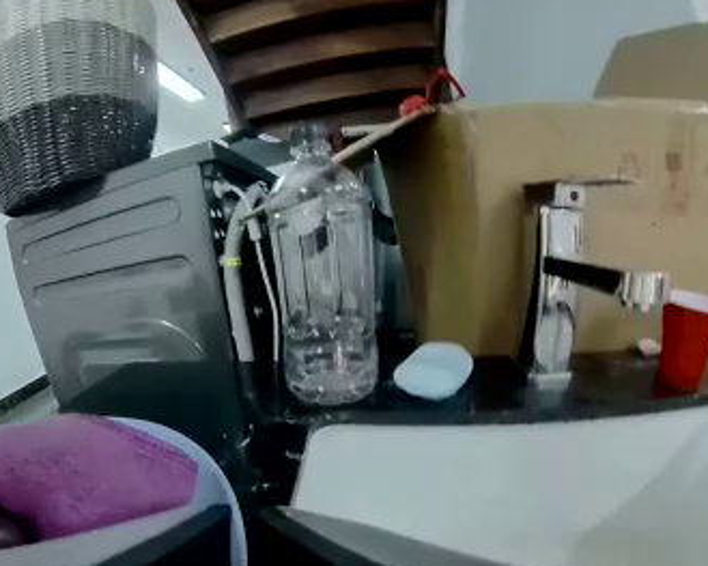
- Is the surface at (461, 179) nearer to the camera than the surface at (532, 429), or the other way round?
= surface at (532, 429)
- In this picture, how far from the camera is the surface at (483, 89), in millimeters? Number only.
= 1574
- Give me the depth of the surface at (147, 375). In millimeters, please. Number only.
= 328
- Checking: how far is the surface at (237, 119) from the surface at (532, 429), in millimeters? Number only.
= 2187
- please estimate depth for the surface at (237, 119)
In millimeters, please. Number only.
= 1917
- dist the surface at (483, 89) to the surface at (147, 375), in millimeters? Number only.
= 1858
